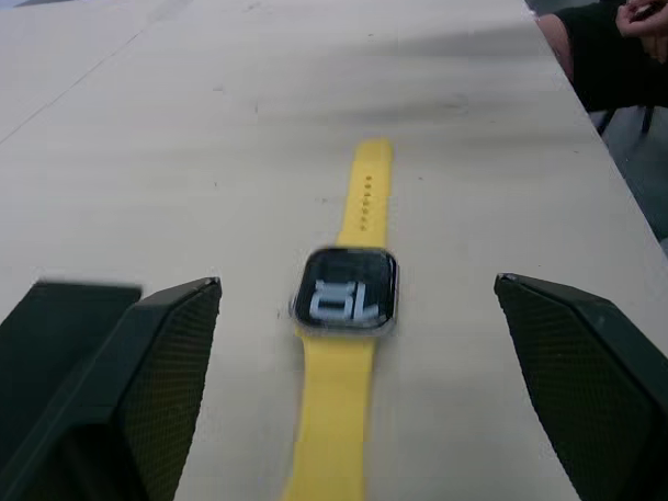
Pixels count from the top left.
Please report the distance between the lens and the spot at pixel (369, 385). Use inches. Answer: Depth: 5.4 inches.
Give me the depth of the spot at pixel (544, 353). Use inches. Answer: Its depth is about 3.3 inches.
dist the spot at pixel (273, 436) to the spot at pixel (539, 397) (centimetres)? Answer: roughly 8.1 centimetres
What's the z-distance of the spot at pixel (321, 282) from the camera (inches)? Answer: It's about 6.4 inches away.
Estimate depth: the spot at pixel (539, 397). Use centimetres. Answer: Around 8.6 centimetres.
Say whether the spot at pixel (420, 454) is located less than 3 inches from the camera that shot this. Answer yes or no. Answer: no
